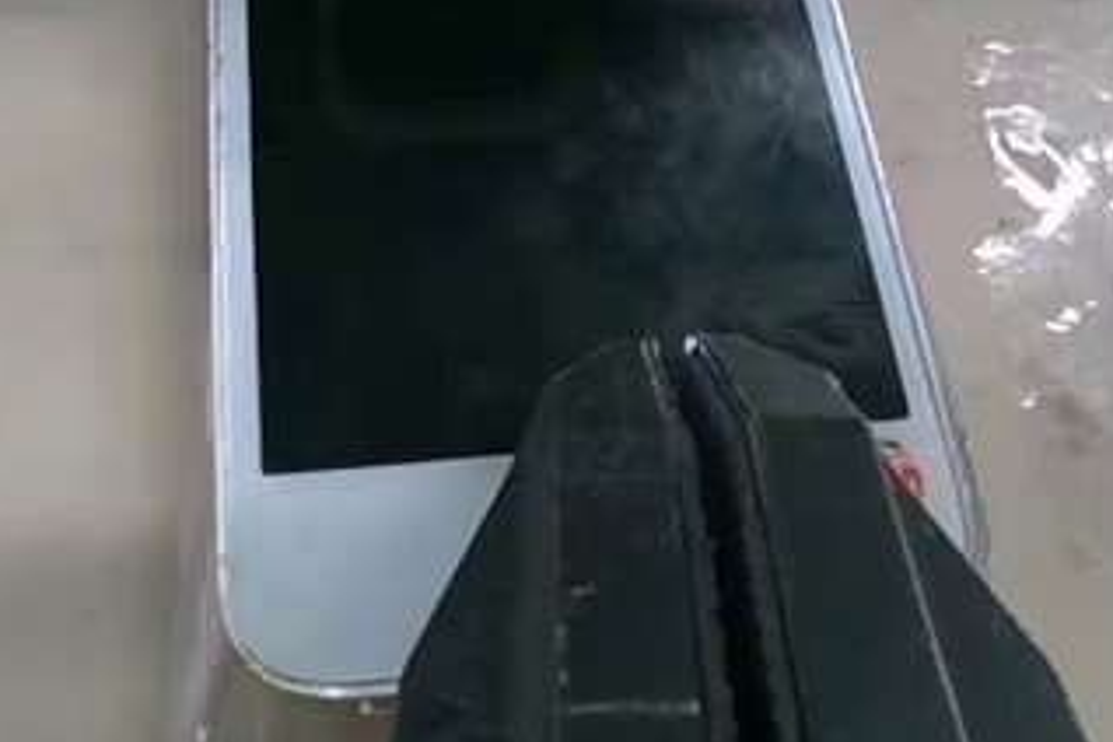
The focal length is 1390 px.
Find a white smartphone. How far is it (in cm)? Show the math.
Position in the image: (537, 99)
Edge pixels: (213, 165), (838, 8)
Span in pixels = sqrt((838 - 213)^2 + (165 - 8)^2) = 644 px
True span ≈ 5.7 cm
Distance = focal length * true span / span in pixels = 1390 * 5.7 / 644 = 12.3 cm
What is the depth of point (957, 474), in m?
0.110
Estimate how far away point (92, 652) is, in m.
0.104
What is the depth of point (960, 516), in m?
0.108
